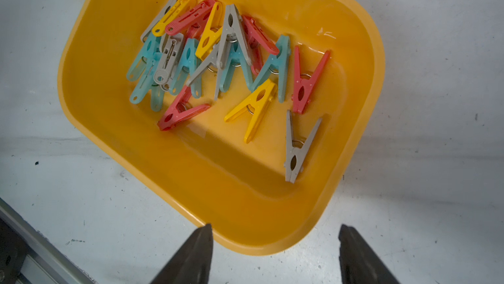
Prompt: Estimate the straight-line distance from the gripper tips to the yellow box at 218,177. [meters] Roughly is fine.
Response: 0.12 m.

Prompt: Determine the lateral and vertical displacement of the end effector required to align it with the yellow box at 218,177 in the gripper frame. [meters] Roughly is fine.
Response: 0.05 m left / 0.05 m down.

